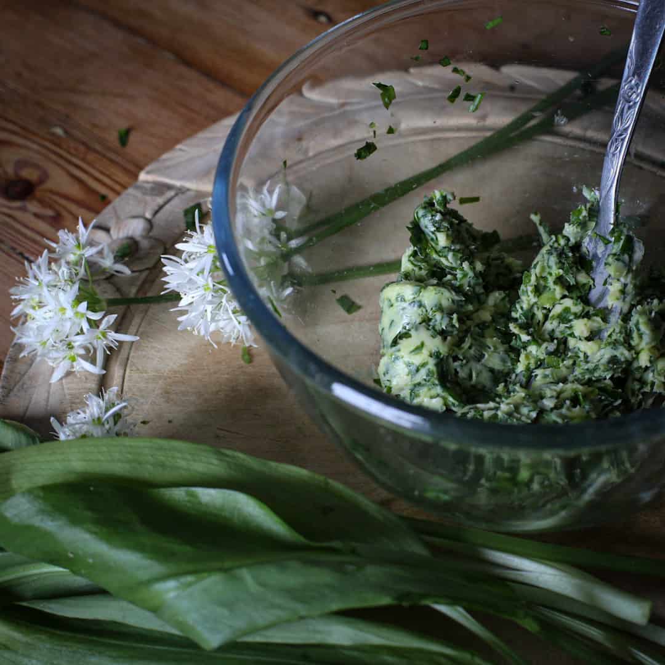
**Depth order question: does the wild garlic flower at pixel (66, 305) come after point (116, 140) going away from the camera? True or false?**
false

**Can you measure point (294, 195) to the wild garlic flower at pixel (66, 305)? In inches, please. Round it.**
3 inches

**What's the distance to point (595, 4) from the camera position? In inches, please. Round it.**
14 inches

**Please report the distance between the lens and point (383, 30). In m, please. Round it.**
0.36 metres

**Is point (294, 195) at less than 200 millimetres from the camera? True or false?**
false

